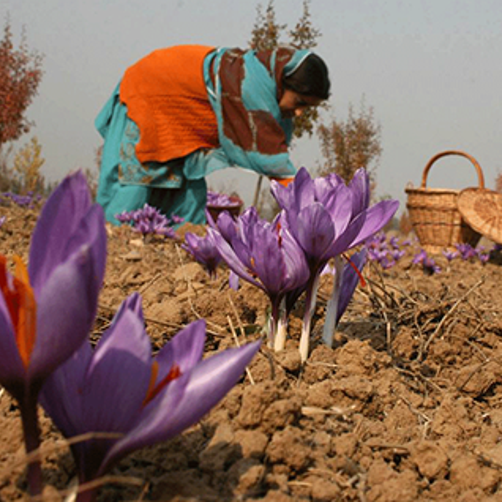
the teal garment at (201, 163) width (real): 0.55 meters
the wicker basket max extent: 0.46 meters
